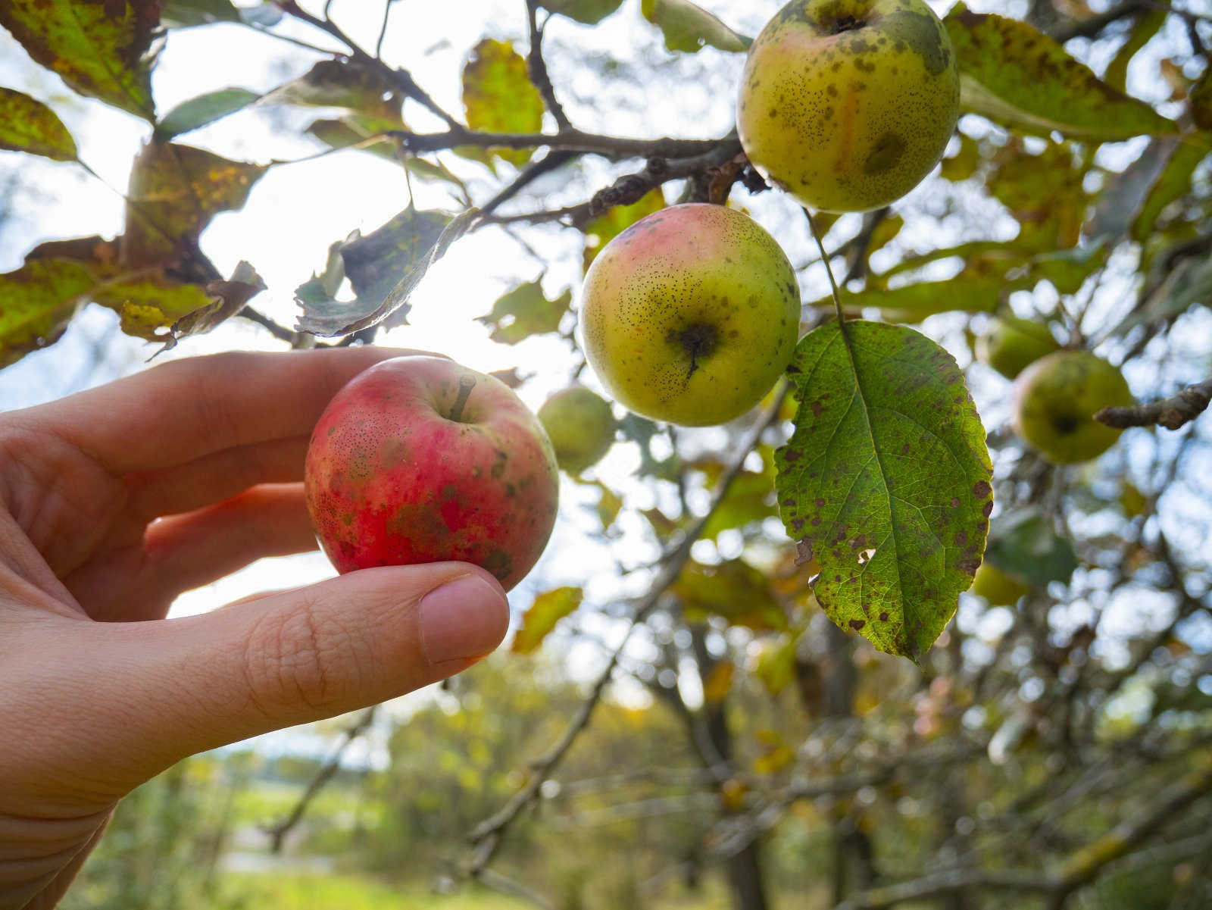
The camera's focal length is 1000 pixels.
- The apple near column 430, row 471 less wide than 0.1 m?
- yes
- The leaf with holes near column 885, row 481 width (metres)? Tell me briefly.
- Just about 0.048 m.
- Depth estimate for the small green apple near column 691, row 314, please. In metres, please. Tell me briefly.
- Roughly 0.223 m from the viewpoint.
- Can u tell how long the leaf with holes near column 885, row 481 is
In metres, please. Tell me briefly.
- Maybe 0.075 m.
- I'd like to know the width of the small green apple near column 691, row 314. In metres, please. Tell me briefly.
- It's about 0.051 m across.
